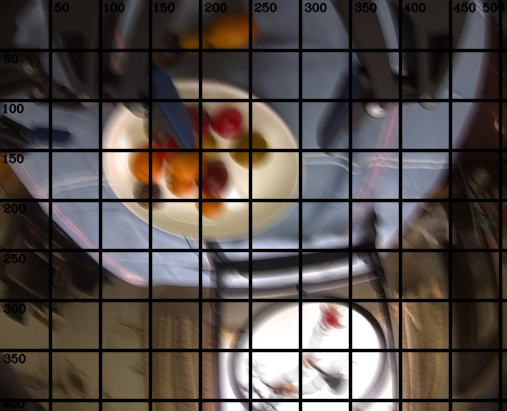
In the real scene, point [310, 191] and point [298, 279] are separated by 383mm, point to point.
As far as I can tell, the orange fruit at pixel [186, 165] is 189mm from the camera.
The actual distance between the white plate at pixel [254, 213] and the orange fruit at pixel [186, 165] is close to 146mm.
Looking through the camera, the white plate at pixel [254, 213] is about 307mm away.
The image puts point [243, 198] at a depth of 297mm.
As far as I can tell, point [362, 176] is 268mm from the camera.
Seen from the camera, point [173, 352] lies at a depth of 698mm.
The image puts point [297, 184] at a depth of 237mm.
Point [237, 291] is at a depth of 376mm.
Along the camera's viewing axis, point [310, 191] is 300mm out.
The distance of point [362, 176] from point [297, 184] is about 117mm.
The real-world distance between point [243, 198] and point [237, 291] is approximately 203mm.
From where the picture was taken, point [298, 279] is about 584mm away.
